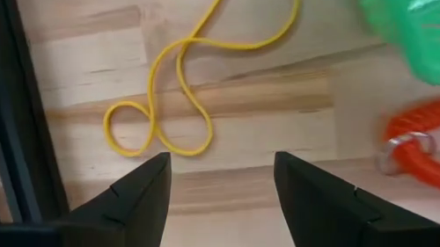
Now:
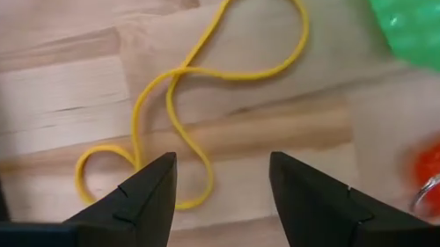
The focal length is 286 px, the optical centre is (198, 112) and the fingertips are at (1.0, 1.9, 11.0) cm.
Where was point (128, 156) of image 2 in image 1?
[144, 110]
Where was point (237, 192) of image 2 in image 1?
[234, 145]
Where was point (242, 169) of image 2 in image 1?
[237, 125]
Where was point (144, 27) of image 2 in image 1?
[160, 4]
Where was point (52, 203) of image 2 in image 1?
[87, 145]
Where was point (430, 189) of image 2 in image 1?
[397, 149]
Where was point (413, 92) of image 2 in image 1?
[389, 65]
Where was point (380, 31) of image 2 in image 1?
[361, 7]
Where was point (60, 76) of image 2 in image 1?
[94, 43]
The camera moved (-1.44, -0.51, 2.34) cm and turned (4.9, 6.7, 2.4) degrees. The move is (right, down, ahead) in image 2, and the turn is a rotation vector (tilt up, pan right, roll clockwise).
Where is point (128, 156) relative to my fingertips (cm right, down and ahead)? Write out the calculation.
In image 1: (144, 110)
Lens distortion: small
Corrected for the turn = (144, 110) rotated by (-4.9, -6.7, -2.4) degrees = (109, 138)
Parallax in x = 109 - 128 = -19 px
Pixels from centre = 109 - 198 = -89 px
Depth = (focal length · move right - pixels from centre · move ahead) / parallax = (286 · (-1.44) - (-89) · 2.34) / (-19) = (-411.84 - (-208.26)) / (-19) = -203.58 / (-19) = 10.7 cm
Right of the camera = (x - centre x) · depth / focal length = (128 - 198) · 10.7 / 286 = -2.6 cm
Down from the camera = (y - centre y) · depth / focal length = (156 - 112) · 10.7 / 286 = 1.6 cm
From the fingertips = (right, down, depth) - fingertips = (-2.6, 1.6, 10.7) - (1.0, 1.9, 11.0) = (-3.6, -0.3, -0.3) cm
Would closing now pinch that exact spot? maybe
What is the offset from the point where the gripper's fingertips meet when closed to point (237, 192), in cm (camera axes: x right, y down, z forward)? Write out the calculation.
In image 1: (234, 145)
Lens distortion: small
Corrected for the turn = (234, 145) rotated by (-4.9, -6.7, -2.4) degrees = (202, 169)
Parallax in x = 202 - 237 = -35 px
Pixels from centre = 202 - 198 = 4 px
Depth = (focal length · move right - pixels from centre · move ahead) / parallax = (286 · (-1.44) - 4 · 2.34) / (-35) = (-411.84 - 9.36) / (-35) = -421.2 / (-35) = 12.0 cm
Right of the camera = (x - centre x) · depth / focal length = (237 - 198) · 12.0 / 286 = 1.6 cm
Down from the camera = (y - centre y) · depth / focal length = (192 - 112) · 12.0 / 286 = 3.4 cm
From the fingertips = (right, down, depth) - fingertips = (1.6, 3.4, 12.0) - (1.0, 1.9, 11.0) = (0.6, 1.5, 1.0) cm
Would closing now pinch that exact spot? maybe
